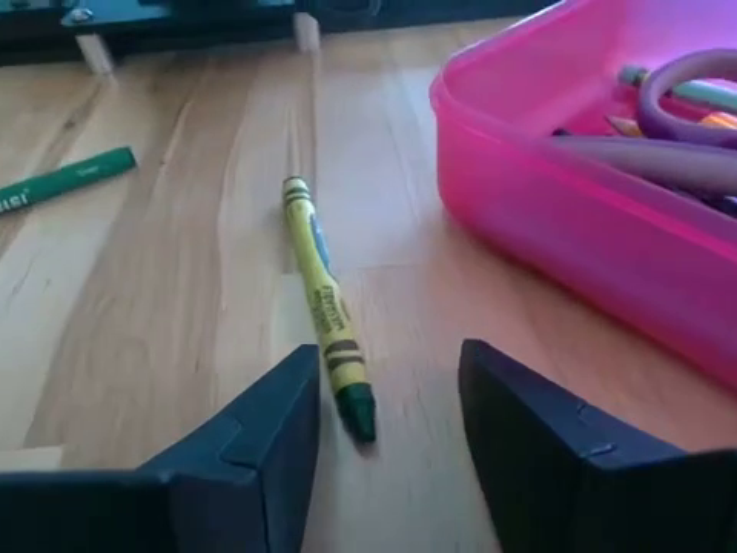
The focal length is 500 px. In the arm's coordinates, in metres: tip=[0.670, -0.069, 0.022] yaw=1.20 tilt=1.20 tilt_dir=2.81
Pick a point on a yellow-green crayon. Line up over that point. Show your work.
Yellow-green crayon: pixel (320, 300)
Going straight down, the gripper lands at: (387, 376)
Error right in the image ≈ -0.015 m
Error up in the image ≈ 0.020 m
Image right, in the arm's axes = (cos(yaw), sin(yaw)) = (cos(1.20), sin(1.20)) = (0.362, 0.932)
Image up, in the arm's axes = (-sin(yaw), cos(yaw)) = (-0.932, 0.362)
Move = error right × image right + error up × image up = -0.015 × (0.362, 0.932) + 0.020 × (-0.932, 0.362) = (-0.024, -0.007) m
Target = tip + move = (0.670, -0.069) + (-0.024, -0.007) = (0.646, -0.076) m
Length of the move = √((-0.024)² + (-0.007)²) = 0.025 m
Lined up already (within 0.02 m)? 0.025 ≥ 0.02, so no
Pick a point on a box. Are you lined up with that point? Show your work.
Box: pixel (607, 174)
Going straight down, the gripper lands at: (387, 376)
Error right in the image ≈ 0.048 m
Error up in the image ≈ 0.022 m
Image right, in the arm's axes = (cos(yaw), sin(yaw)) = (cos(1.20), sin(1.20)) = (0.362, 0.932)
Image up, in the arm's axes = (-sin(yaw), cos(yaw)) = (-0.932, 0.362)
Move = error right × image right + error up × image up = 0.048 × (0.362, 0.932) + 0.022 × (-0.932, 0.362) = (-0.003, 0.053) m
Target = tip + move = (0.670, -0.069) + (-0.003, 0.053) = (0.667, -0.016) m
Length of the move = √((-0.003)² + 0.053²) = 0.053 m
Lined up (within 0.02 m)? 0.053 ≥ 0.02, so no
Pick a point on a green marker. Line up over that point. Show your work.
Green marker: pixel (22, 195)
Going straight down, the gripper lands at: (387, 376)
Error right in the image ≈ -0.118 m
Error up in the image ≈ 0.075 m
Image right, in the arm's axes = (cos(yaw), sin(yaw)) = (cos(1.20), sin(1.20)) = (0.362, 0.932)
Image up, in the arm's axes = (-sin(yaw), cos(yaw)) = (-0.932, 0.362)
Move = error right × image right + error up × image up = -0.118 × (0.362, 0.932) + 0.075 × (-0.932, 0.362) = (-0.113, -0.083) m
Target = tip + move = (0.670, -0.069) + (-0.113, -0.083) = (0.557, -0.152) m
Length of the move = √((-0.113)² + (-0.083)²) = 0.140 m
Lined up already (within 0.02 m)? 0.140 ≥ 0.02, so no
